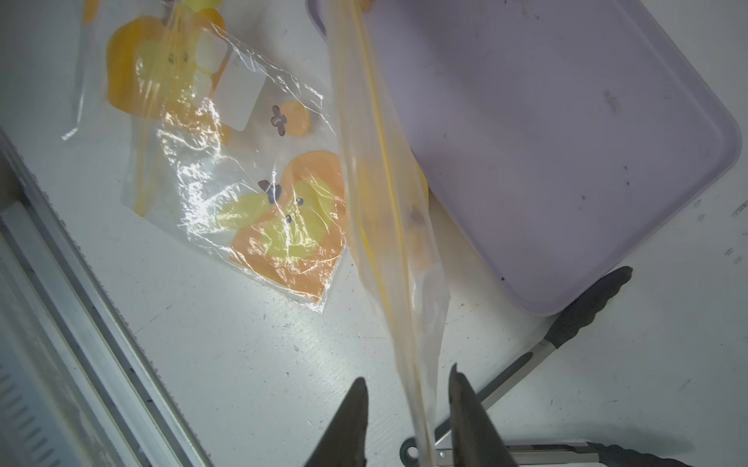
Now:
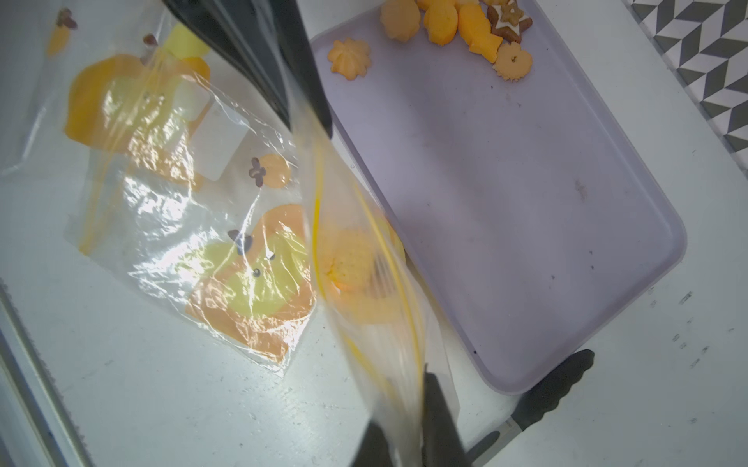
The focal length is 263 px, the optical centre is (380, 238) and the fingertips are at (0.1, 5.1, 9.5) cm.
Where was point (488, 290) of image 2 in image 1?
[513, 216]
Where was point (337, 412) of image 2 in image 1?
[371, 342]
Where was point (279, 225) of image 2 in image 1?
[304, 171]
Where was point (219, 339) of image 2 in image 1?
[261, 281]
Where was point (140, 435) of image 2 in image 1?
[202, 367]
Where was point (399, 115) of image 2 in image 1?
[410, 46]
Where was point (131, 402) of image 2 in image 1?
[191, 340]
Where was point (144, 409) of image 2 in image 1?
[203, 346]
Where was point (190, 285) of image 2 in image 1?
[231, 234]
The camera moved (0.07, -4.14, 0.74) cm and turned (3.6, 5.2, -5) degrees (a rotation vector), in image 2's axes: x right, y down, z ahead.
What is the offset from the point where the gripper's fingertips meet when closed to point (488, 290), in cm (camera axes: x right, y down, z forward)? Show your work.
Match in image 1: (513, 216)
Lens distortion: small, but non-square pixels can throw off triangulation
Estimated depth ≈ 26.5 cm
Right of the camera ≈ 10.9 cm
Down from the camera ≈ 4.8 cm
From the fingertips = (right, down, depth) − fingertips = (10.9, 4.8, 26.5) − (0.1, 5.1, 9.5) = (10.8, -0.3, 17.0) cm
Would closing now pinch that exact spot? no
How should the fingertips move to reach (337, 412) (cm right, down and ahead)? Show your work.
Match in image 1: (371, 342)
Lens distortion: small
Without the rotation = (371, 342) rotated by (-3.6, -5.2, 5) degrees = (336, 360)
Disparity in y = 360 − 412 = -52 px
Pixels from centre = 360 − 238 = 122 px
Depth = (focal length × move down − pixels from centre × move ahead) / disparity = (263 × (-4.14) − 122 × 0.74) / (-52) = (-1088.82 − 90.28) / (-52) = -1179.1 / (-52) = 22.7 cm
Right of the camera ≈ -3.8 cm
Down from the camera ≈ 14.1 cm
From the fingertips = (right, down, depth) − fingertips = (-3.8, 14.1, 22.7) − (0.1, 5.1, 9.5) = (-3.9, 9.0, 13.2) cm
Would closing now pinch that exact spot? no
